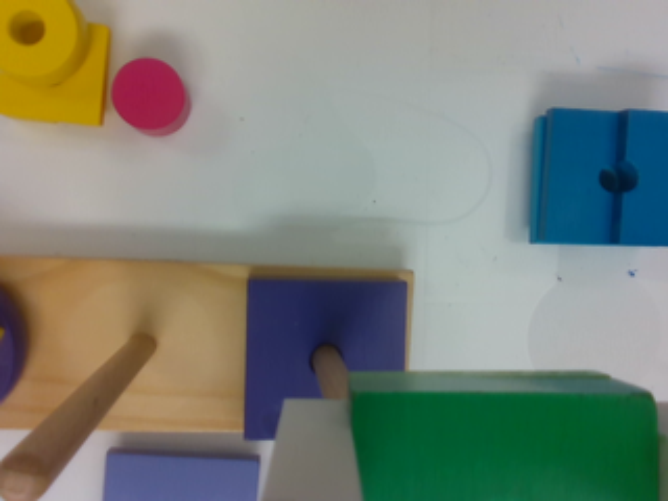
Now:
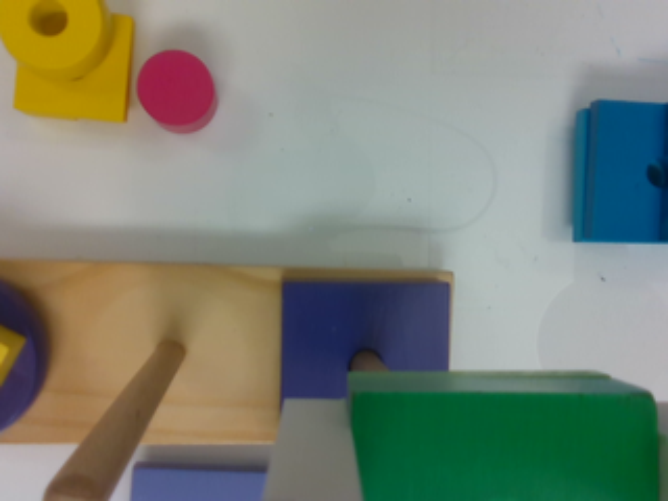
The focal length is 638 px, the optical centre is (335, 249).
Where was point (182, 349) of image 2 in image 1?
[153, 342]
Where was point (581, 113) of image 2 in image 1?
[538, 120]
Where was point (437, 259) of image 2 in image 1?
[398, 259]
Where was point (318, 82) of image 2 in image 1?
[287, 88]
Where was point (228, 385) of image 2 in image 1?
[197, 376]
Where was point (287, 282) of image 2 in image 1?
[252, 280]
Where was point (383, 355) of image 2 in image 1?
[342, 350]
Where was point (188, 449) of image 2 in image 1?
[161, 436]
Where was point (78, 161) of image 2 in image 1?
[57, 162]
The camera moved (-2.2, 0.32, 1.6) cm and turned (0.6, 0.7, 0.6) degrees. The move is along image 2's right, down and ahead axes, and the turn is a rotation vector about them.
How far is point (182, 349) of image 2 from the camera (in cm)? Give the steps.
Same point in image 1: (153, 342)
Lens distortion: small
Without the rotation = (153, 342) rotated by (-0.6, -0.7, -0.6) degrees = (145, 351)
Disparity in x = 145 - 182 = -37 px
Pixels from centre = 145 - 335 = -190 px
Depth = (focal length * move right - pixels from centre * move ahead) / disparity = (638 * (-2.2) - (-190) * 1.6) / (-37) = (-1403.6 - (-304)) / (-37) = -1099.6 / (-37) = 29.7 cm
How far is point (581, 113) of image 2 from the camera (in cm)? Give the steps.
Same point in image 1: (538, 120)
Lens distortion: small
Without the rotation = (538, 120) rotated by (-0.6, -0.7, -0.6) degrees = (528, 125)
Disparity in x = 528 - 581 = -53 px
Pixels from centre = 528 - 335 = 193 px
Depth = (focal length * move right - pixels from centre * move ahead) / disparity = (638 * (-2.2) - 193 * 1.6) / (-53) = (-1403.6 - 308.8) / (-53) = -1712.4 / (-53) = 32.3 cm
